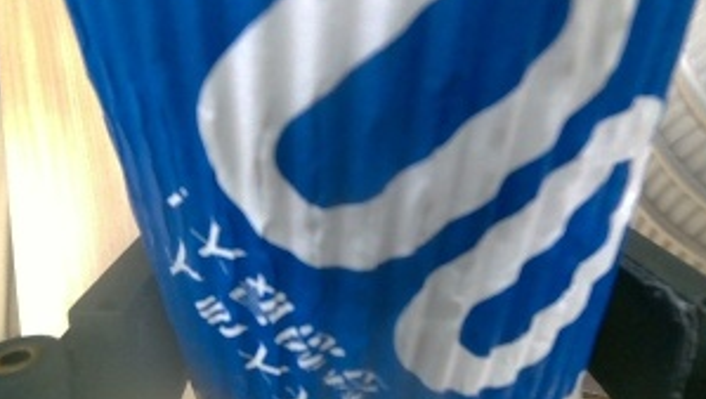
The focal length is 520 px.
Q: Depth estimate for the spot at pixel (135, 258), please. Tell me briefly.
A: I'd say 76 millimetres.
Q: Looking at this photo, what's the depth of the spot at pixel (50, 112)? Tell me briefly.
A: Somewhere near 256 millimetres.
Q: What's the camera's distance to the spot at pixel (22, 168)? Tell me briefly.
A: I'd say 241 millimetres.
